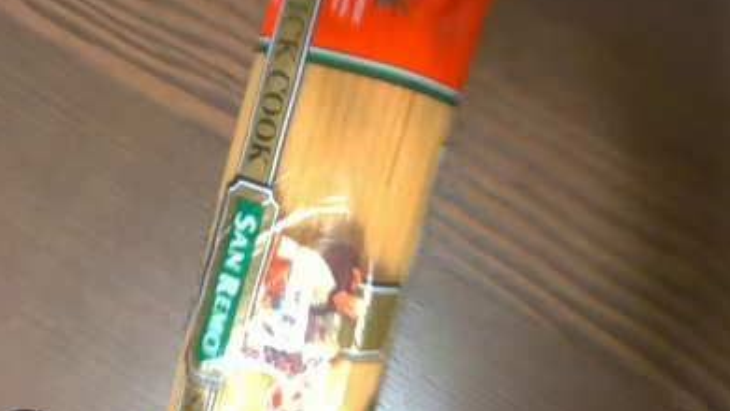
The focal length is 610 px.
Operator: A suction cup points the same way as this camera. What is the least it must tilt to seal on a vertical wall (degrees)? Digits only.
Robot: 86
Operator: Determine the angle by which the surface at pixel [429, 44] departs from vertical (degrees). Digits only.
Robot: 70
